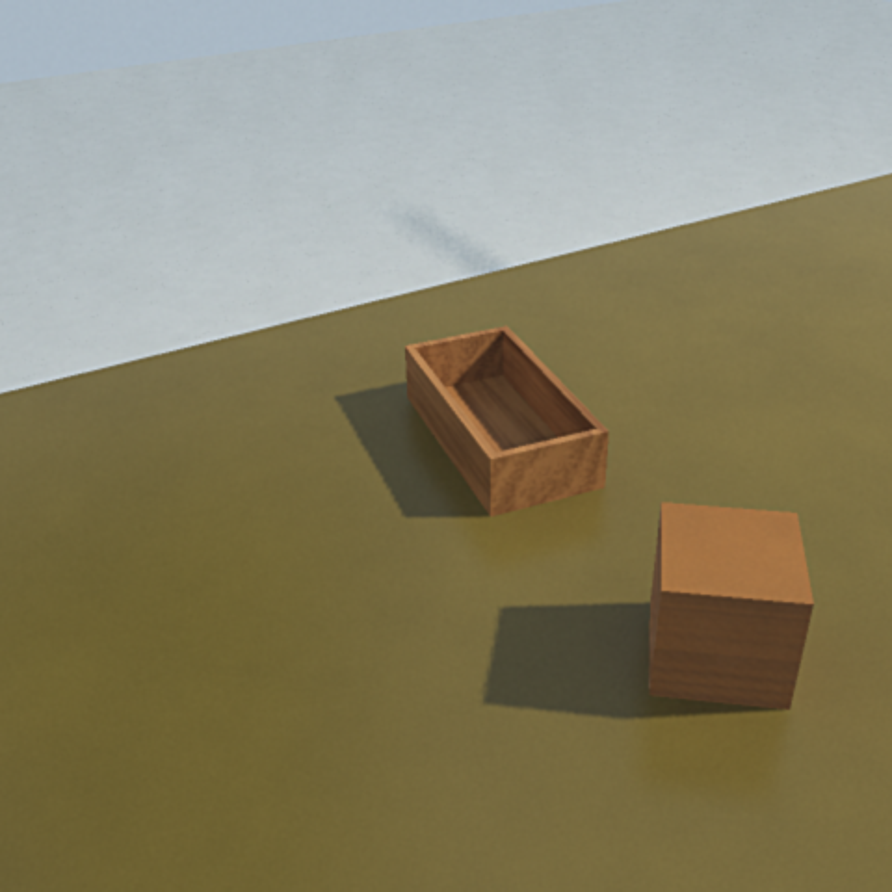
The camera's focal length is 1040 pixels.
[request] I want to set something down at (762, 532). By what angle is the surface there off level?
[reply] 0 degrees.
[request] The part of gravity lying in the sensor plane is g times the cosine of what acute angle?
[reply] 33 degrees.
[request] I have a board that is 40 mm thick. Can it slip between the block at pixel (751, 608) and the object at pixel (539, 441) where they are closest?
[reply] Yes.
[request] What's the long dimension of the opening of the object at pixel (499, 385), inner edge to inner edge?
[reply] 78 mm.
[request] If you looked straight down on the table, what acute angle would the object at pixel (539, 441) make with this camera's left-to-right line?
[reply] 69 degrees.
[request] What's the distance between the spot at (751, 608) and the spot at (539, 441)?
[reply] 135 mm.
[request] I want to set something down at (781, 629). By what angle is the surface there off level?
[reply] 90 degrees.
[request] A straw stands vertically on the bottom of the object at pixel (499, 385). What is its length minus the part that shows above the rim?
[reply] 20 mm.
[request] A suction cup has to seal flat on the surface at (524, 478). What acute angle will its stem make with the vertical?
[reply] 90 degrees.
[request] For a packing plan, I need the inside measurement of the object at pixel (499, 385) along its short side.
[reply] 37 mm.
